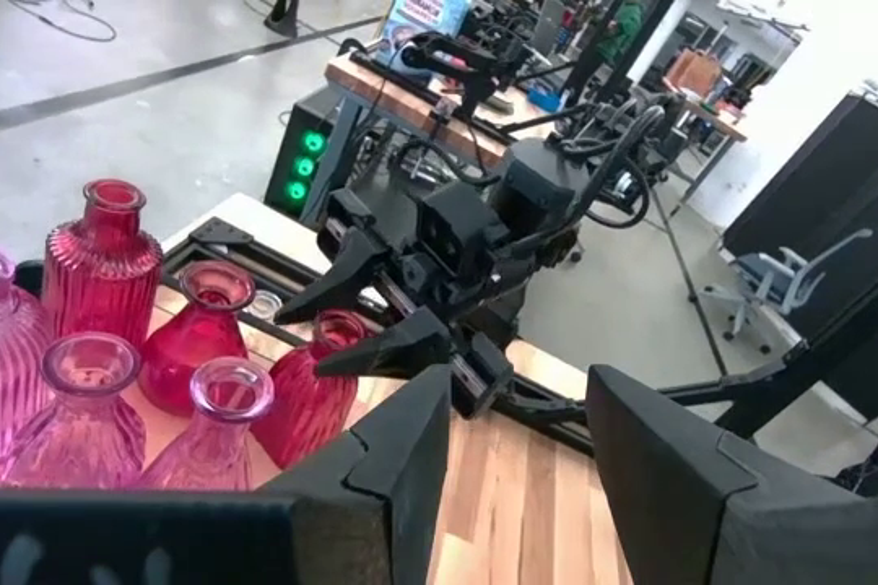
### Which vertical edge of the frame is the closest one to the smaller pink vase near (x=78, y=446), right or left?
Left

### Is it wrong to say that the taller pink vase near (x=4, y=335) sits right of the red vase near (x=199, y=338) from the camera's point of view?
Yes

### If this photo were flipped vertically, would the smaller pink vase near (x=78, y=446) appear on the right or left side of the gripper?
Left

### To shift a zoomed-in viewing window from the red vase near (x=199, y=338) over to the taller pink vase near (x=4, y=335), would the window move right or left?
Left

